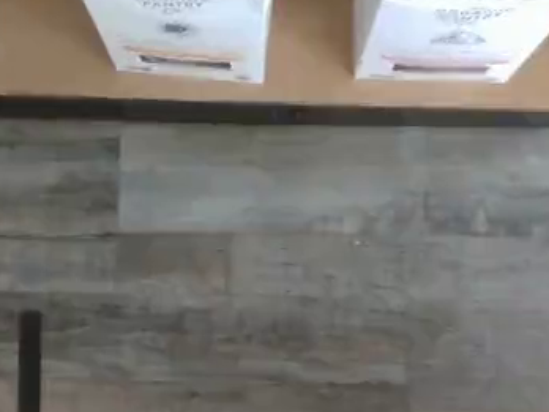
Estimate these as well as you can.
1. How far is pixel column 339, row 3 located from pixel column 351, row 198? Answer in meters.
0.163 m
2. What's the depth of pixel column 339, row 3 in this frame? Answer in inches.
30.5 in
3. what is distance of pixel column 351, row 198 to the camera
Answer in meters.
0.820 m
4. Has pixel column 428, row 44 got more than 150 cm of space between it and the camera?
no
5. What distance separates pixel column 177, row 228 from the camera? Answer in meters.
0.813 m
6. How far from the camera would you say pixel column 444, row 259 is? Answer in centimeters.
81.1 cm
